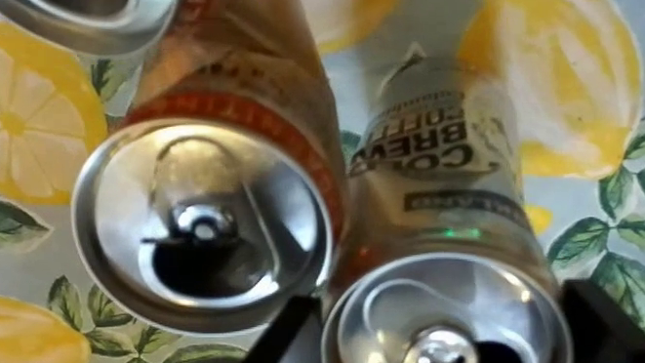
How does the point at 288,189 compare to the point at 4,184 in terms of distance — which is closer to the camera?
the point at 288,189

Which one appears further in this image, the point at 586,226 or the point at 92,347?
the point at 92,347

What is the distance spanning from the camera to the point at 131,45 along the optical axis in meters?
0.153

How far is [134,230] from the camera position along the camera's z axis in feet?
0.479

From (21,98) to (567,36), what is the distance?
0.220 m

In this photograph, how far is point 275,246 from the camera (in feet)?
0.491

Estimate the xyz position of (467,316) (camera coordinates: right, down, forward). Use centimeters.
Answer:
(3.0, 2.8, 14.5)

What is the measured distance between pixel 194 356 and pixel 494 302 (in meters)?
0.229

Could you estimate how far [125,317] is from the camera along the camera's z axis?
13.24 inches

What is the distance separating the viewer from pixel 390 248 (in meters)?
0.146

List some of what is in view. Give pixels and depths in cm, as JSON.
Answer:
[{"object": "silver can", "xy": [439, 273], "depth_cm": 14.5}]

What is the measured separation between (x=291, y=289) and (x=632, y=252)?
213 mm

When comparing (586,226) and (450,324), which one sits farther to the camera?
(586,226)

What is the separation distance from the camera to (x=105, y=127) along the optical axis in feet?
0.988

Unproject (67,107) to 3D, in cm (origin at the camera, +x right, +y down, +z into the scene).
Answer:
(-10.6, -3.0, 29.8)

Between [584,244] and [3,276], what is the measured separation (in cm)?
26.5

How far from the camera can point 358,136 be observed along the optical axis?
29.8cm

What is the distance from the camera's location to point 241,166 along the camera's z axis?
0.140m
